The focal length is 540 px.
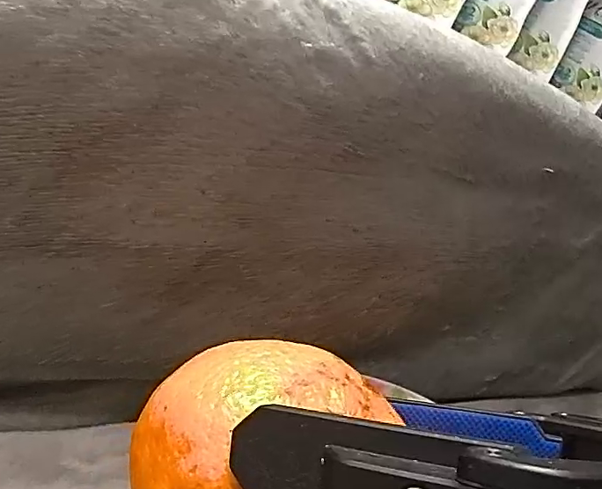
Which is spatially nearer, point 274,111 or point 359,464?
point 359,464

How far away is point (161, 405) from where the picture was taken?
0.115m

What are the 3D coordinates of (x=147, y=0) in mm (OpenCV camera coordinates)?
(-43, -74, 144)

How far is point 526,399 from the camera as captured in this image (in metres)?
0.352

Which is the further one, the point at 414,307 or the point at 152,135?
the point at 414,307

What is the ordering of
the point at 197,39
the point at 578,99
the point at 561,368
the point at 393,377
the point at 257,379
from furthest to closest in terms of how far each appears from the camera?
the point at 578,99 > the point at 561,368 > the point at 393,377 > the point at 197,39 > the point at 257,379

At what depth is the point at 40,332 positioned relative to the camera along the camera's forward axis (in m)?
0.179

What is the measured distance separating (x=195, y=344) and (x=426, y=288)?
110mm

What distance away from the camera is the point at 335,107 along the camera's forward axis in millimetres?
181

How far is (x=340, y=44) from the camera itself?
0.575 ft

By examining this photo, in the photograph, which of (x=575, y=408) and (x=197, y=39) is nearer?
(x=197, y=39)

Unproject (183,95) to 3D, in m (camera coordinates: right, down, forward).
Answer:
(-0.034, -0.046, 0.157)

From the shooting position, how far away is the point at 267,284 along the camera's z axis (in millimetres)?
206

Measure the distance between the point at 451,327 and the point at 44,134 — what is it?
221 mm

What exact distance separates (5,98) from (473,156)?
6.93 inches

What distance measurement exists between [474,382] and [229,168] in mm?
222

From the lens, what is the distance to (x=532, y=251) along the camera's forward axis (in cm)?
27.2

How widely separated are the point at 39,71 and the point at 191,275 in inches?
3.51

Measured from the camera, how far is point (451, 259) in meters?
0.246

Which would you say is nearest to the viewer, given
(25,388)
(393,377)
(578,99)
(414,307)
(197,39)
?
(197,39)

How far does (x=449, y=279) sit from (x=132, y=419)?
0.530ft

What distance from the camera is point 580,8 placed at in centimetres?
40.2

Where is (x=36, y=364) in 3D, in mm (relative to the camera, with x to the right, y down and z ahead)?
(-103, 43, 190)
